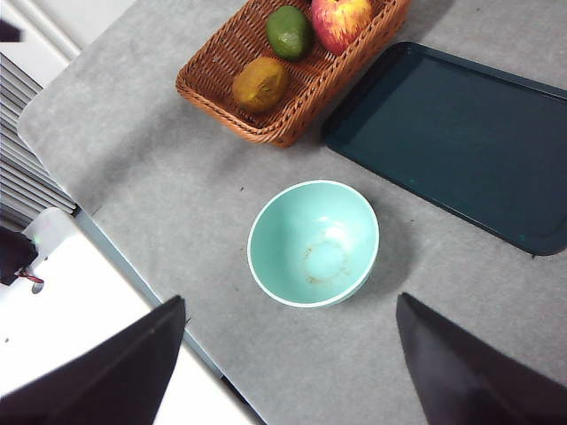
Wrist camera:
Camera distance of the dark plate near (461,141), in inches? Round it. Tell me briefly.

The camera is 16 inches from the dark plate.

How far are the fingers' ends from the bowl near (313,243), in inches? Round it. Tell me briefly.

About 11 inches from the bowl.

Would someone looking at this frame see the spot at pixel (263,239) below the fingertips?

No.

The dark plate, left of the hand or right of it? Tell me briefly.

From what I can see, right.

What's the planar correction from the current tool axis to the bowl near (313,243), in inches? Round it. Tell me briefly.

Go 1 inch right and 4 inches down.

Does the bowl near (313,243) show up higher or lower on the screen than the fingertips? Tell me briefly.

The bowl near (313,243) is higher in the frame.

